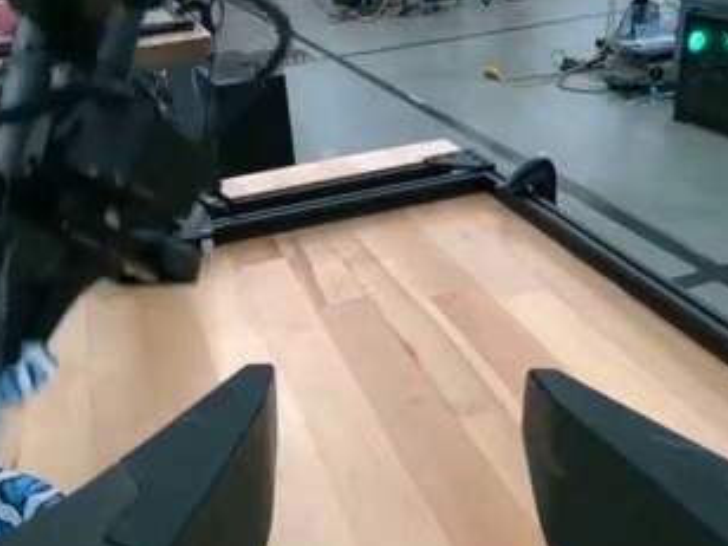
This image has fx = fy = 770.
As seen in the photo, which lies farther from the camera: the spot at x=644, y=530 or the spot at x=540, y=95? The spot at x=540, y=95.
What's the as-the-crow-flies distance from the spot at x=615, y=67 to the spot at x=646, y=43? About 0.20 metres.
closest to cam between the spot at x=663, y=400 and the spot at x=242, y=537? The spot at x=242, y=537.
